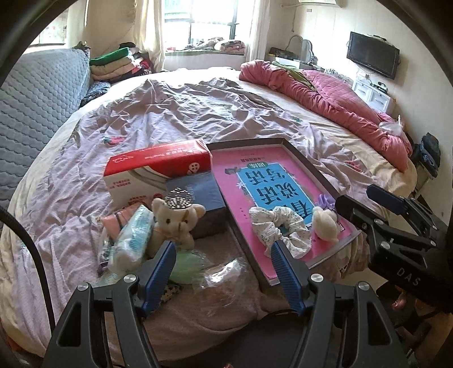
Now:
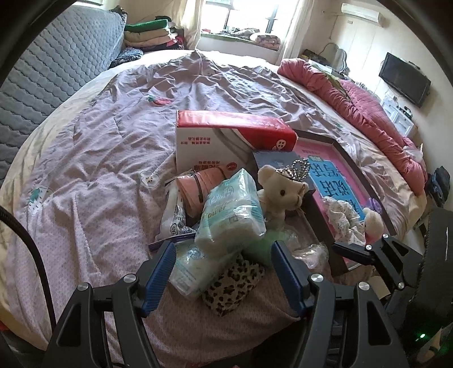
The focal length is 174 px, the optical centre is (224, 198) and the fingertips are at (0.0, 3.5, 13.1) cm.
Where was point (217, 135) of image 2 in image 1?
[133, 175]
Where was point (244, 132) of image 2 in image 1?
[155, 167]
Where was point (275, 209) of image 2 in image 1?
[172, 235]
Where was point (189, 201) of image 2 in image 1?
[112, 236]
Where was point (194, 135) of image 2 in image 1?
[116, 180]
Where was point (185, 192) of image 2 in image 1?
[108, 229]
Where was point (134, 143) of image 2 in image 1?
[90, 189]
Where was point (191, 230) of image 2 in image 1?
[108, 258]
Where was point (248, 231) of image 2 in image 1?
[125, 259]
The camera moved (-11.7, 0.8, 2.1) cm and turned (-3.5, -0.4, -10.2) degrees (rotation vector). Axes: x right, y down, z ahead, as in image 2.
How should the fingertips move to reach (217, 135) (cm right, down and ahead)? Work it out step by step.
In image 1: (133, 175)
Lens distortion: too large to triangulate
Depth by eye ≈ 21.3 cm
Right of the camera ≈ -0.9 cm
Down from the camera ≈ -8.0 cm
Offset = (right, down, depth) - fingertips = (-0.9, -8.0, 21.3) - (0.0, 3.5, 13.1) = (-0.9, -11.5, 8.2) cm
Between the fingers? no
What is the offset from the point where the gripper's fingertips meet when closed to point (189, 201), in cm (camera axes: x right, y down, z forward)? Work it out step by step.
In image 1: (112, 236)
Lens distortion: too large to triangulate
Depth by eye ≈ 17.4 cm
Right of the camera = (x - centre x) · depth / focal length = (189 - 224) · 17.4 / 174 = -3.5 cm
Down from the camera = (y - centre y) · depth / focal length = (201 - 198) · 17.4 / 174 = 0.3 cm
Offset = (right, down, depth) - fingertips = (-3.5, 0.3, 17.4) - (0.0, 3.5, 13.1) = (-3.5, -3.2, 4.3) cm
Between the fingers? no
